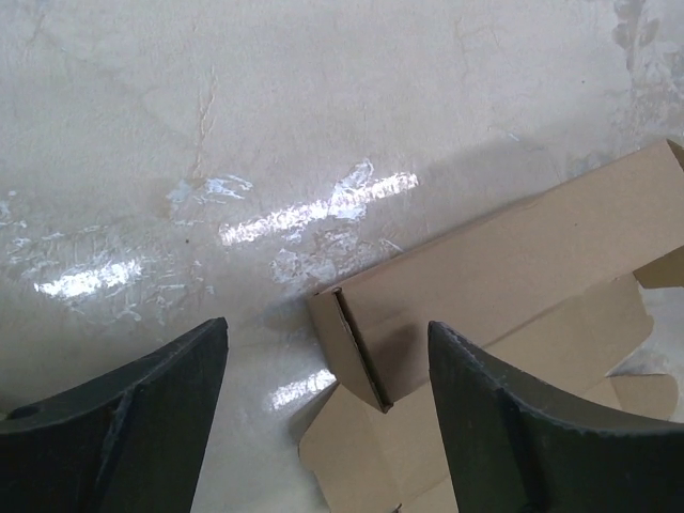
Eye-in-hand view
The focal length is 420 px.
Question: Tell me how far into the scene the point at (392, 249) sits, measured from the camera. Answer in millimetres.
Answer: roughly 257 mm

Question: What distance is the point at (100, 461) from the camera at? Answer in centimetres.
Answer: roughly 7.2 cm

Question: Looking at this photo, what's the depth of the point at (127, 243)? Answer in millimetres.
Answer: roughly 218 mm

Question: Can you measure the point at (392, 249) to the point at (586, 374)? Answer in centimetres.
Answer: roughly 17.1 cm

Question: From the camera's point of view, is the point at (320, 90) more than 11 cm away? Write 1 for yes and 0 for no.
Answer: 1

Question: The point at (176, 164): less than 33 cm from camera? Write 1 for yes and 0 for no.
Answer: 1

